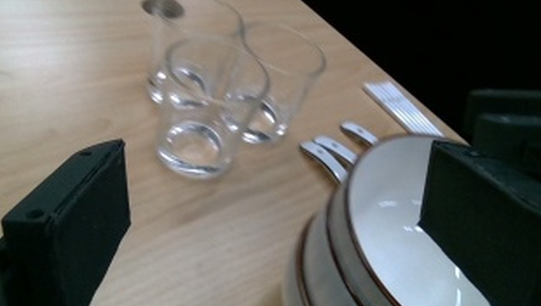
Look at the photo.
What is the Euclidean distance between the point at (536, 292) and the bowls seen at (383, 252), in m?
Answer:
0.148 m
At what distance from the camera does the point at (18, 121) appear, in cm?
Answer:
26.8 cm
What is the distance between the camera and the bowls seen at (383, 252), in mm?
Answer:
214 mm
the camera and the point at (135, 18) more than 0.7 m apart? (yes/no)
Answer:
no
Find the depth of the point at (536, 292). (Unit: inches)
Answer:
2.8 in
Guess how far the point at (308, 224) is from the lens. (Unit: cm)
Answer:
21.6 cm
